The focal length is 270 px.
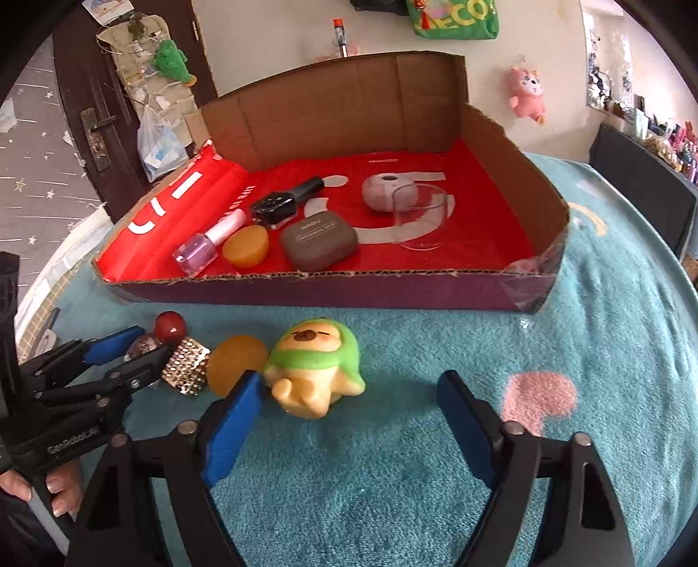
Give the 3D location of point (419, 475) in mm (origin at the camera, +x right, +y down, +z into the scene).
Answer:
(29, 72, 92)

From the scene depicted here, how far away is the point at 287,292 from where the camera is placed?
5.55 inches

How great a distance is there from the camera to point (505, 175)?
0.146m

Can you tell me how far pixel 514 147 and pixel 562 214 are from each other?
71 millimetres

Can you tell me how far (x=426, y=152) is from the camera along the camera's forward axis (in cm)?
28.9

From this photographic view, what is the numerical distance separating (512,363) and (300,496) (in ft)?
0.394

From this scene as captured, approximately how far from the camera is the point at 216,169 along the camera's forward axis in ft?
1.036

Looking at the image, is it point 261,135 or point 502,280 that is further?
point 261,135

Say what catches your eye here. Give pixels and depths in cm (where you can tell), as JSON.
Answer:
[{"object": "clear glass", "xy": [421, 223]}, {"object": "green-hooded toy", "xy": [314, 371], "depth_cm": 9.9}, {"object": "teal cloth", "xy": [567, 332], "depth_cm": 11.7}, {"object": "cardboard box", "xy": [306, 288], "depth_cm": 13.4}, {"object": "dark door", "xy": [87, 109]}]

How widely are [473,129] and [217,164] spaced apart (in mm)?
339

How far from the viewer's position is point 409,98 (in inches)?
9.43

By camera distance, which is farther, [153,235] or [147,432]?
[153,235]

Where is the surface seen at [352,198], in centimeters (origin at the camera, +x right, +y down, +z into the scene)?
(0.3, -9.9, 23.9)

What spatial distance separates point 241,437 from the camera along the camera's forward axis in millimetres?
84

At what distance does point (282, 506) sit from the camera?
91 mm

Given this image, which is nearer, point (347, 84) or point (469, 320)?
point (469, 320)

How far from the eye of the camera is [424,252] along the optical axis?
174 mm

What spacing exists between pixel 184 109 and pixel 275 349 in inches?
49.10
